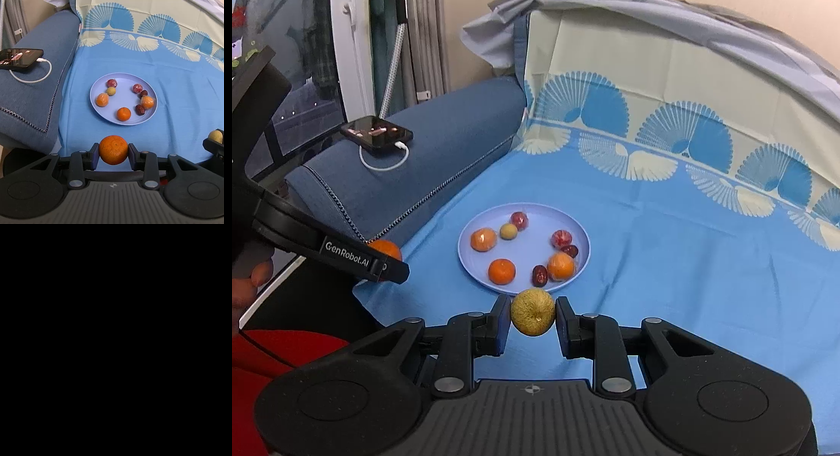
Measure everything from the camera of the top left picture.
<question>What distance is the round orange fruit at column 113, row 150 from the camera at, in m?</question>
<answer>0.127</answer>
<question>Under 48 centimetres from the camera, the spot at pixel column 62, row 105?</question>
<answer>yes</answer>
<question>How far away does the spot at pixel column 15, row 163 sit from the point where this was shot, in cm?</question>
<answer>22.2</answer>
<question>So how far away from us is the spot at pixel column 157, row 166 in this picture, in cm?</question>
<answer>7.7</answer>
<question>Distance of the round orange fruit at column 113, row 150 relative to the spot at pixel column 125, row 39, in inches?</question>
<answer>25.9</answer>
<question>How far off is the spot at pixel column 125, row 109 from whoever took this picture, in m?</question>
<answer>0.337</answer>
